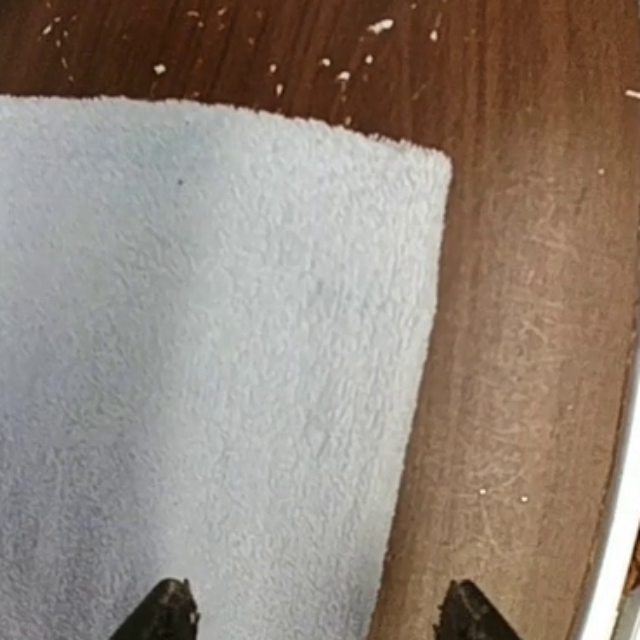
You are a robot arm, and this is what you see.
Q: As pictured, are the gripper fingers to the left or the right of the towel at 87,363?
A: right
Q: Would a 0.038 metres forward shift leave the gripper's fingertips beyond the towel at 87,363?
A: no
